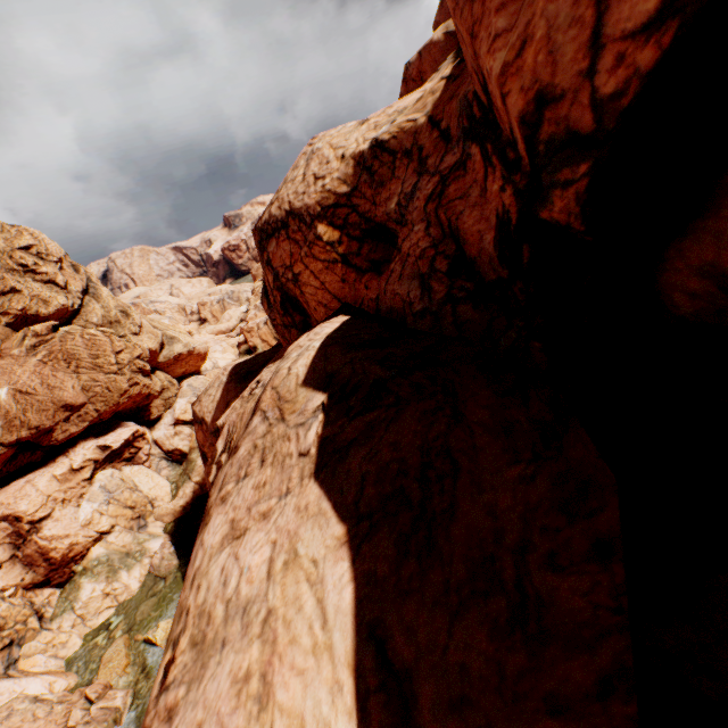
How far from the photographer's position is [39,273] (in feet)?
113

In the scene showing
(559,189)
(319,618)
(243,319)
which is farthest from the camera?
(243,319)

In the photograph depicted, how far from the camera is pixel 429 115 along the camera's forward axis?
10070mm

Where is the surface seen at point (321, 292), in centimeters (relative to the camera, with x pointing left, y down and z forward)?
(168, -281, 1438)

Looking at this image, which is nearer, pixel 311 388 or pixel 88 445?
pixel 311 388

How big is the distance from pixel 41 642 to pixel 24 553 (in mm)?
6436

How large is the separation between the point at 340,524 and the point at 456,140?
9.29 meters

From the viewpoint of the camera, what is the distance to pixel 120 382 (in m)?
35.1

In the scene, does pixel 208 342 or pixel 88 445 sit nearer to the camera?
pixel 88 445

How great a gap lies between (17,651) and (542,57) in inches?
1651

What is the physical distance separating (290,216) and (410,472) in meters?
11.6

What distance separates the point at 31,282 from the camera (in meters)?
34.2

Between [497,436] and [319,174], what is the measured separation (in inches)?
464

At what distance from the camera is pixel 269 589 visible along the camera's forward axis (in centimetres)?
605

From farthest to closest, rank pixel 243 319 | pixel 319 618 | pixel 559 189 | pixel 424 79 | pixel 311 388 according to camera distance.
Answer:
pixel 243 319
pixel 424 79
pixel 311 388
pixel 559 189
pixel 319 618

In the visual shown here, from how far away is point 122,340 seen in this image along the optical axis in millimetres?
37344

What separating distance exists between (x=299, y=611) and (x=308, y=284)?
11457mm

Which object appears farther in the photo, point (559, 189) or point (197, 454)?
point (197, 454)

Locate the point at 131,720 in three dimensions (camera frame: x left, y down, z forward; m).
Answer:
(12.92, 19.81, 20.22)

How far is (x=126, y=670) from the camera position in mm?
23453

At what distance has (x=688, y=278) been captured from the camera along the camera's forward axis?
618cm

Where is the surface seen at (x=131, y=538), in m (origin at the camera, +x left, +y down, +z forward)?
(20.93, 15.71, 32.75)

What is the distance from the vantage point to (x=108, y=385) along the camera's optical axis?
34.5 metres
